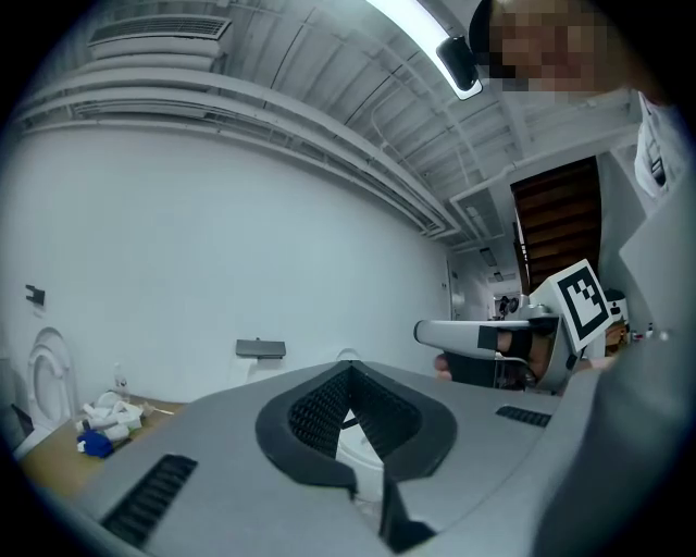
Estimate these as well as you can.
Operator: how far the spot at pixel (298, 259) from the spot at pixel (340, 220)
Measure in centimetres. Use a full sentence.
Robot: The real-world distance between the spot at pixel (298, 259) and the spot at pixel (340, 220) is approximately 58.4 cm.
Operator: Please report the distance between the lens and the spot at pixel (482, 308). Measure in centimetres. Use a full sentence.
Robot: Along the camera's viewing axis, the spot at pixel (482, 308) is 398.5 cm out.
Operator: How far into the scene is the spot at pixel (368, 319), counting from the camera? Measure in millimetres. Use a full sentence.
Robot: Seen from the camera, the spot at pixel (368, 319) lies at a depth of 1423 mm.
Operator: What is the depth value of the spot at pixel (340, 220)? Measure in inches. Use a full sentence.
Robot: The distance from the camera to the spot at pixel (340, 220) is 57.7 in.
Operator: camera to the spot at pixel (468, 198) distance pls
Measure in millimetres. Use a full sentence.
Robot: The range from the camera to the spot at pixel (468, 198) is 1819 mm.
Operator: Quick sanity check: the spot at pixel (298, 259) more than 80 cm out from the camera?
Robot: yep
